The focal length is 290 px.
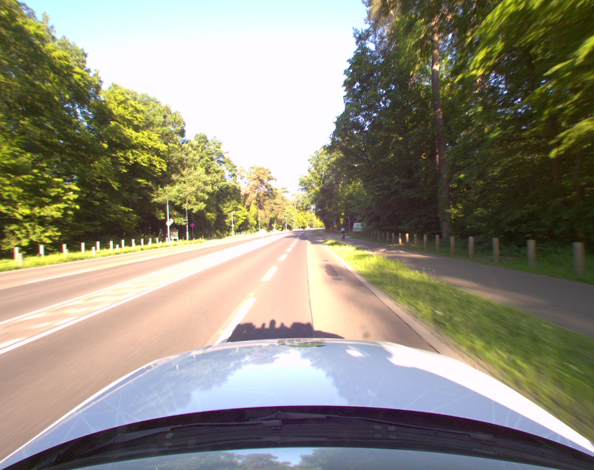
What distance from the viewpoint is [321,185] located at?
235 feet

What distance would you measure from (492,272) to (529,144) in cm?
787

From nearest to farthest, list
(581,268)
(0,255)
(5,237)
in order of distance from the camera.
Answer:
(581,268) → (0,255) → (5,237)

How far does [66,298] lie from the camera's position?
22.3 ft

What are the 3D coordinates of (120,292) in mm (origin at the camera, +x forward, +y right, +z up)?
(7343, -4396, -1402)

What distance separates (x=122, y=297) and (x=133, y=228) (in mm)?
32767

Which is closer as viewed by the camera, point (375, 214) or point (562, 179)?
point (562, 179)

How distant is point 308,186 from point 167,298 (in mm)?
72688

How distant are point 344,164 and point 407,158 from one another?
565cm

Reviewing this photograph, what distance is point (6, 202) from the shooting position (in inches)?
720

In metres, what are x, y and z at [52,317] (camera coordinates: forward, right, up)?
(5.38, -4.44, -1.47)

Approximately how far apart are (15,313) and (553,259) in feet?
47.0

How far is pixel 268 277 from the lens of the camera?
30.5 ft

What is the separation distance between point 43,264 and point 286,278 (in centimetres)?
1258

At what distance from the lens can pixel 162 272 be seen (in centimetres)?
1072

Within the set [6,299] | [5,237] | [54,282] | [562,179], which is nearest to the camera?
[6,299]

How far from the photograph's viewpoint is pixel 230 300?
252 inches

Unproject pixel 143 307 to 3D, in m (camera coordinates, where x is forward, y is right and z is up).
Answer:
(5.85, -3.03, -1.41)

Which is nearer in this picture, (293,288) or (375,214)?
(293,288)

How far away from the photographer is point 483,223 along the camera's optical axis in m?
13.8

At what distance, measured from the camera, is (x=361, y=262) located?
1266cm

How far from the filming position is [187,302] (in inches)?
240

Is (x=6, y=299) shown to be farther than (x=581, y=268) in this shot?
No
